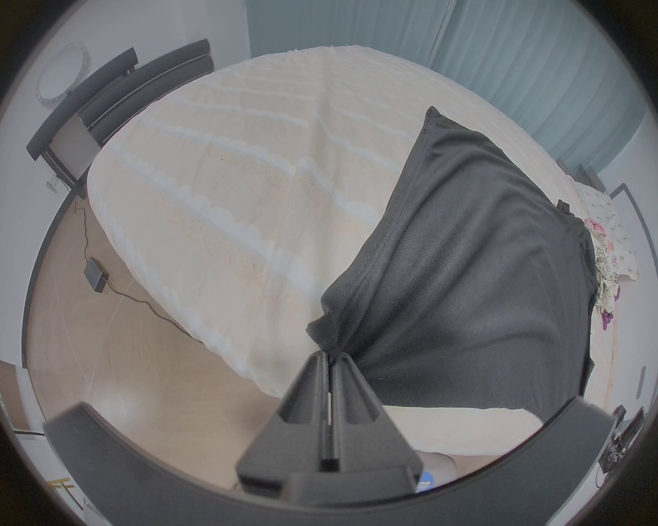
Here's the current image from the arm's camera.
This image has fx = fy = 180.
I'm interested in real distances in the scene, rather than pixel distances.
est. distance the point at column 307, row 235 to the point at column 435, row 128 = 24.3 cm
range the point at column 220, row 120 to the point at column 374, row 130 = 20.8 cm
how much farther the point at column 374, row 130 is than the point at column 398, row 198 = 4.7 cm
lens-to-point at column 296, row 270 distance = 11.6 cm
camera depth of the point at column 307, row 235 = 12.4 cm
